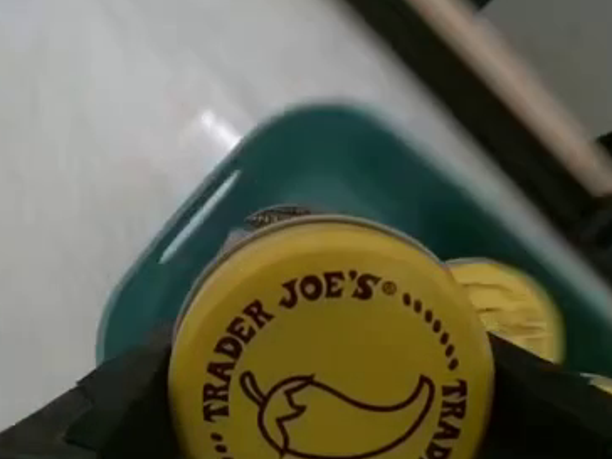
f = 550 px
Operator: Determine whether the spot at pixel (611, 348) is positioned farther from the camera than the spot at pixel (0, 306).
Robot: no
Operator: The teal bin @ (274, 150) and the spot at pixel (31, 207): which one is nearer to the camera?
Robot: teal bin @ (274, 150)
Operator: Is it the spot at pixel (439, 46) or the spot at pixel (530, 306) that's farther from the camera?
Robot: spot at pixel (439, 46)
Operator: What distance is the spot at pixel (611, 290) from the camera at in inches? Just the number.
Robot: 11.4
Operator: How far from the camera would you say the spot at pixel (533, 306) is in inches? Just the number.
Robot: 6.6
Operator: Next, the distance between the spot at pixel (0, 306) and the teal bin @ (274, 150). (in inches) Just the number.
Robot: 6.4
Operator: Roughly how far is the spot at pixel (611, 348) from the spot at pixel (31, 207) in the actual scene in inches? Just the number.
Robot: 10.7
